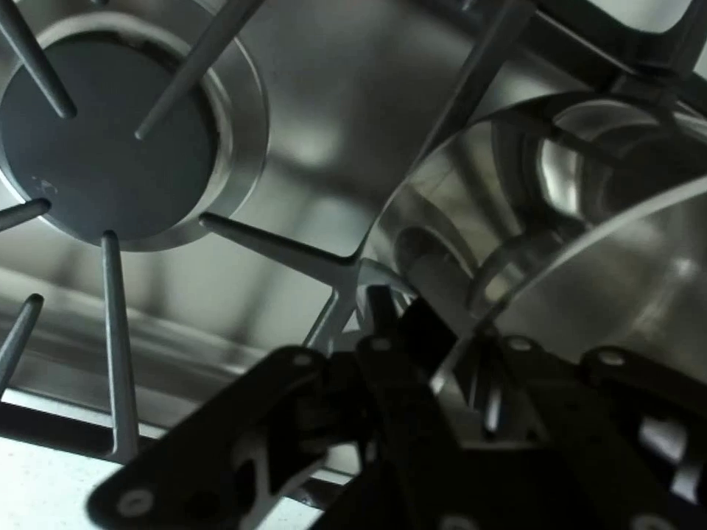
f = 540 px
(1) Depth estimate for the spot at pixel (58,156), please.
[A] 12.7 cm
[B] 70.3 cm
[C] 39.8 cm
[D] 22.5 cm
Solution: [D] 22.5 cm
(2) Are the camera and the bare burner seen at (104,140) separated by more than 9.1 cm?
[A] No
[B] Yes
Solution: [B] Yes
(3) Depth estimate for the spot at pixel (310,486), please.
[A] 46.3 cm
[B] 31.9 cm
Solution: [B] 31.9 cm
(4) Determine whether the spot at pixel (571,318) is positioned farther from the camera than the spot at pixel (277,386).
[A] Yes
[B] No
Solution: [A] Yes
(5) Is the spot at pixel (465,48) more than 50 cm from where the picture was taken?
[A] Yes
[B] No
Solution: [B] No
(6) Give me the depth of the spot at pixel (555,344).
[A] 26.9 cm
[B] 18.5 cm
Solution: [A] 26.9 cm
